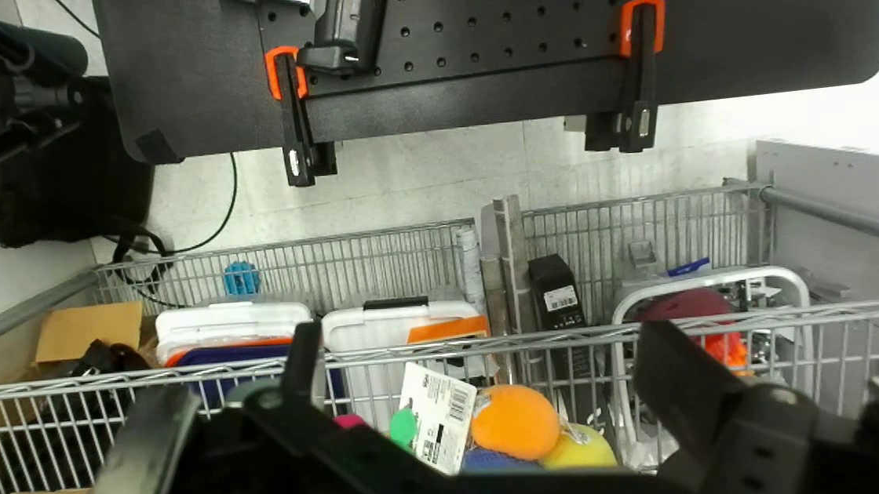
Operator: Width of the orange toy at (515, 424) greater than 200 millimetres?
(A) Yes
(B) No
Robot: B
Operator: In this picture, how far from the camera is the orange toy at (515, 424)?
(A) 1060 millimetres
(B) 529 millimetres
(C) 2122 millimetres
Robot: B
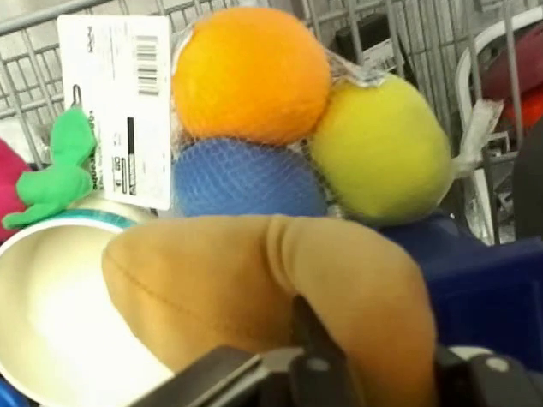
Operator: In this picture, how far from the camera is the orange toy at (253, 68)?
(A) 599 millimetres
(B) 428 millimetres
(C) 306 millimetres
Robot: C
